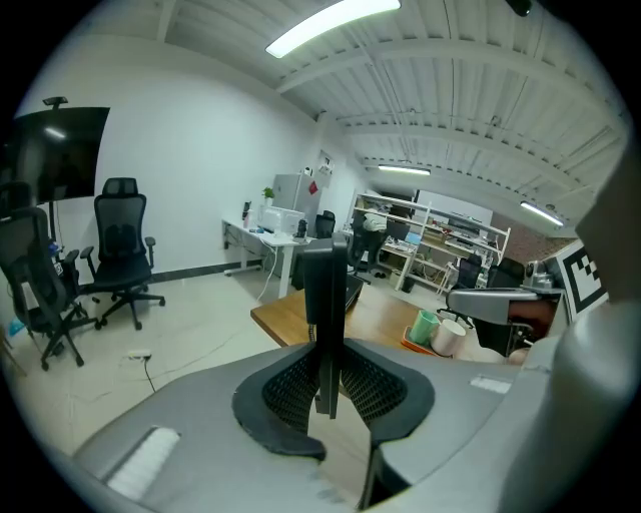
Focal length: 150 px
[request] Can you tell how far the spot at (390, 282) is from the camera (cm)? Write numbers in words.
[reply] two hundred eighty-seven centimetres
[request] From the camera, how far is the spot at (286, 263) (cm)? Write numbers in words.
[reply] one hundred forty-one centimetres
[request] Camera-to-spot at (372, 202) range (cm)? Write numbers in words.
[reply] three hundred ninety-seven centimetres
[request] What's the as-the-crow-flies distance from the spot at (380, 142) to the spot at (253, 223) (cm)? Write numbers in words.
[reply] two hundred ninety-one centimetres
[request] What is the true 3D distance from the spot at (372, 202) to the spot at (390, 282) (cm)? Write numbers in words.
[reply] two hundred thirty-two centimetres
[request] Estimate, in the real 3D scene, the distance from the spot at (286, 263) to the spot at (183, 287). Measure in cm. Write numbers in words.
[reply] one hundred twenty-one centimetres
